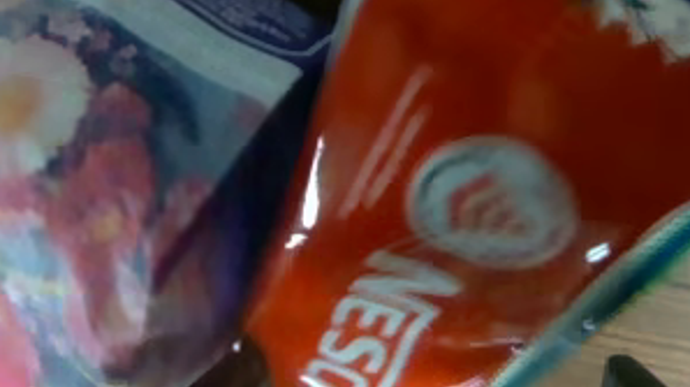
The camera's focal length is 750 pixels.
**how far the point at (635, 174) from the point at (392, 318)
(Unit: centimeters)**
3.2cm.

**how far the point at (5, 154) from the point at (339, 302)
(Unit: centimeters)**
4.0cm.

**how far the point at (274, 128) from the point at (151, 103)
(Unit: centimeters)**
1.4cm.

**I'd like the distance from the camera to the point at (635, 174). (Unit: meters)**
0.078m.

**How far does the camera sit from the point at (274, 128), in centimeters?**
8.6cm.

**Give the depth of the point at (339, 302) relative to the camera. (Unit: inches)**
3.5in.

